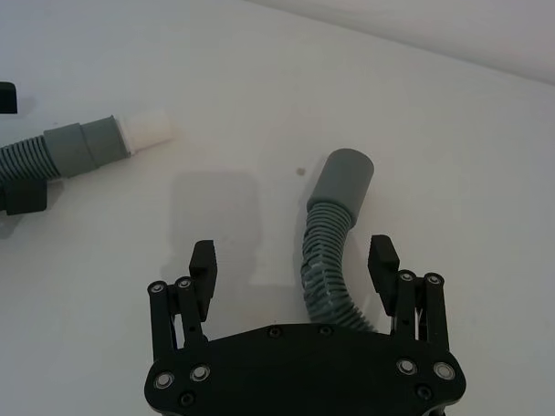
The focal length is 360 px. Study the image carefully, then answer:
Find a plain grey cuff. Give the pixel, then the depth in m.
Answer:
(344,178), 0.186 m

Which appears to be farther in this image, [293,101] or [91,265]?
[293,101]

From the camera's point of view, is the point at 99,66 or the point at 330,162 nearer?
the point at 330,162

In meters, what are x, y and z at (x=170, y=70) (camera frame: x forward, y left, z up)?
(0.256, 0.077, 0.098)

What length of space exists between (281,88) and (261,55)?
4.2cm

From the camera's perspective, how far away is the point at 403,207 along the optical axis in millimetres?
211

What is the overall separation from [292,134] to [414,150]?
0.081m

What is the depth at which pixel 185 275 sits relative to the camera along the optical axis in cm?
17.7

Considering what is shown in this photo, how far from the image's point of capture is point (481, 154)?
235 mm

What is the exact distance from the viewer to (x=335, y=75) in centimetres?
26.8

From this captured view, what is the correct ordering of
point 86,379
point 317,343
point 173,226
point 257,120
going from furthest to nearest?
point 257,120 → point 173,226 → point 86,379 → point 317,343

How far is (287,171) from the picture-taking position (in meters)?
0.214

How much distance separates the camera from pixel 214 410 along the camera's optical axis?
0.309 feet

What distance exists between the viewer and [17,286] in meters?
0.165

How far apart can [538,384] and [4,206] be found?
275 mm

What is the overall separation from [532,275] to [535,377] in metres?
0.054

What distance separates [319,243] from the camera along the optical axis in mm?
165

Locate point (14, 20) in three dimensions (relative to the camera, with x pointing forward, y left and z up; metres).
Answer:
(0.272, 0.201, 0.143)
